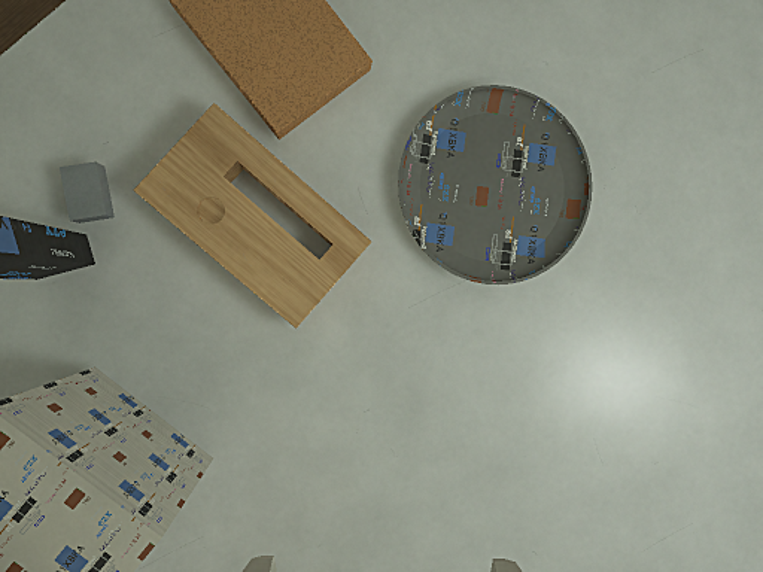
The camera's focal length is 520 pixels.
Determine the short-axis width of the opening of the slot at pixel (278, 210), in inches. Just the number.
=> 0.7
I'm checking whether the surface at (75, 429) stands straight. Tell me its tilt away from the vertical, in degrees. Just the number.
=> 0
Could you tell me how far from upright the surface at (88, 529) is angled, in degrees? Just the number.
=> 90
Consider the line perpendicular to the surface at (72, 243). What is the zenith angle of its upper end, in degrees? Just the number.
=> 90
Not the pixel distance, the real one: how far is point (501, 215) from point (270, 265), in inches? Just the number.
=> 8.1
